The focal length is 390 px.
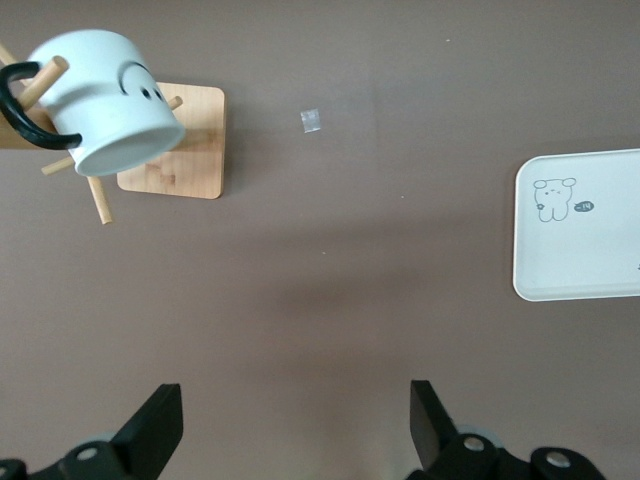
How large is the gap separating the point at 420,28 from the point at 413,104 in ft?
0.326

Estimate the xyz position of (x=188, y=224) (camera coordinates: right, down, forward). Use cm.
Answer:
(-21.1, -3.1, 60.5)

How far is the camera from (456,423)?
65.7 centimetres

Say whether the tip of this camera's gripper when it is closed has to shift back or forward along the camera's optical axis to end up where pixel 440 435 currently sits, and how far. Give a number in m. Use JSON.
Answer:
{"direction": "back", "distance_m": 0.050}

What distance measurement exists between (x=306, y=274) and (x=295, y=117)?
0.237m

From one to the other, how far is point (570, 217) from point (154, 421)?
61.8 centimetres

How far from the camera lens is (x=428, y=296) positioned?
1.999 ft

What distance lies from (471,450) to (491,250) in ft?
1.751

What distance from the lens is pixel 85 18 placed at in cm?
54.9

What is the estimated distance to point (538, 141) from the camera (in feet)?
1.800

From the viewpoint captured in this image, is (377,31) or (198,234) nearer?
(377,31)

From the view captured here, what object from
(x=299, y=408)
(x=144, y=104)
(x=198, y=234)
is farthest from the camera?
(x=299, y=408)

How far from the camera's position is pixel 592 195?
0.559 metres

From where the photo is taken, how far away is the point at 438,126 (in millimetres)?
553

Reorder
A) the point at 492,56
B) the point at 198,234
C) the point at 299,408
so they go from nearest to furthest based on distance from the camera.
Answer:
the point at 492,56 < the point at 198,234 < the point at 299,408

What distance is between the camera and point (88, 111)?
0.285 metres

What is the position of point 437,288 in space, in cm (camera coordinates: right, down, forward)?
(17.9, 6.9, 60.5)

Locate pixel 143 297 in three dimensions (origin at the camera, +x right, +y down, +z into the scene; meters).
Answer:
(-0.297, 0.088, 0.637)

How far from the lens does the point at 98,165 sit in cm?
32.4

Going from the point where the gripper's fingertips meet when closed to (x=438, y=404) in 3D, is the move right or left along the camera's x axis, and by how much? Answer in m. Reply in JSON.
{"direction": "right", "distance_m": 0.049}

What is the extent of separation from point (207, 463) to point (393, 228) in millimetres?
544

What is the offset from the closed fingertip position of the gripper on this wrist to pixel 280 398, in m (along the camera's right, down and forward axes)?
(-0.063, 0.203, 0.501)

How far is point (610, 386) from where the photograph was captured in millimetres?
625

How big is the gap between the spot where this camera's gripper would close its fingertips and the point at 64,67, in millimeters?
244

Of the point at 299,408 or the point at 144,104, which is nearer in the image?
the point at 144,104

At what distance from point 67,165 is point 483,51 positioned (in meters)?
0.551

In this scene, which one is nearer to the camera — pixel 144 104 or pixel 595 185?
pixel 144 104
